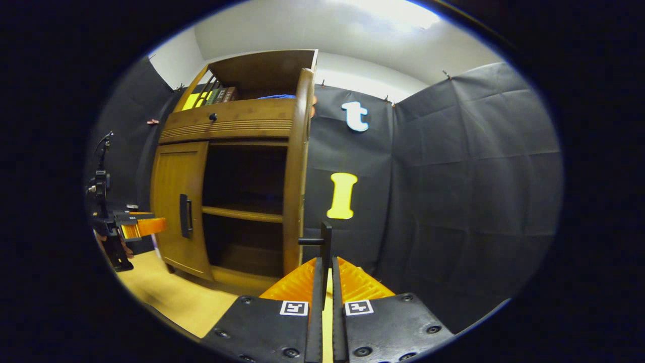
The nearer to the camera, of the surface at column 215, row 100 and the surface at column 410, row 146, is the surface at column 215, row 100.
Relative to the camera, the surface at column 349, row 196 sits at a depth of 1097 mm.
The range from the camera to the surface at column 401, row 132 is 1086 mm.
From the look of it, the surface at column 398, row 208 is 1027 mm from the camera.
A string stretched from the surface at column 381, row 144 to the surface at column 398, row 208 would measure 557 mm.
The surface at column 349, row 196 lies at a distance from the surface at column 410, row 146 of about 595 mm.
